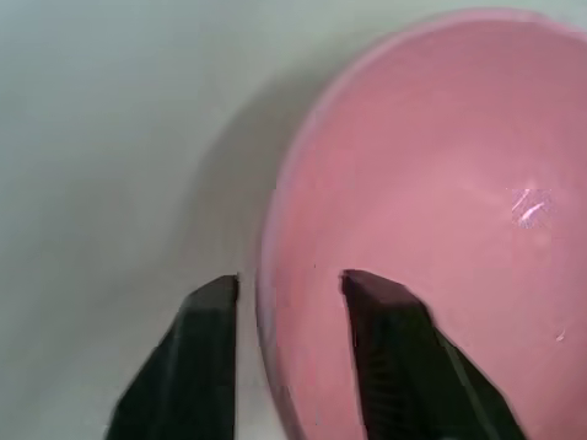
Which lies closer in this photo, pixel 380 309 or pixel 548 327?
pixel 380 309

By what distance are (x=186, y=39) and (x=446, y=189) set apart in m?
0.10

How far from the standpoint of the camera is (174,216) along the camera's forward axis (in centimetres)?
14.9

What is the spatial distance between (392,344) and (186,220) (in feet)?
0.31

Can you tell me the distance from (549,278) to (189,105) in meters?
0.13

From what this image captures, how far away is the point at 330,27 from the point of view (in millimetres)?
175

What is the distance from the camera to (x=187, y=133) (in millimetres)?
155

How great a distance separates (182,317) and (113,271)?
0.246 feet

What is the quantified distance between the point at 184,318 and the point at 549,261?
126 millimetres

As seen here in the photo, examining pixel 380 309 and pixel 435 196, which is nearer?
pixel 380 309

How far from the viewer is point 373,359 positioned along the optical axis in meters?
0.08

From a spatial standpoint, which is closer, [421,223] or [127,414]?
[127,414]

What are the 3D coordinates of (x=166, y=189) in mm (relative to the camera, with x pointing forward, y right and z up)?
(150, -40, 9)

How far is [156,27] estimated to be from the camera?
0.519 feet

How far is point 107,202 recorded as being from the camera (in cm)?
14.5

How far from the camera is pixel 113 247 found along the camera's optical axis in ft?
0.47

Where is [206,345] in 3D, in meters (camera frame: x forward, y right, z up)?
(0.069, -0.013, -0.018)

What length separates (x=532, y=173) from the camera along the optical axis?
0.15 metres

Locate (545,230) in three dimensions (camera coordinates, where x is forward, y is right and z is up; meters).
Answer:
(0.154, 0.079, -0.003)

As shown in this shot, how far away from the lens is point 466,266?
149 millimetres

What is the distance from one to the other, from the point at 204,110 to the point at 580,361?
141 mm
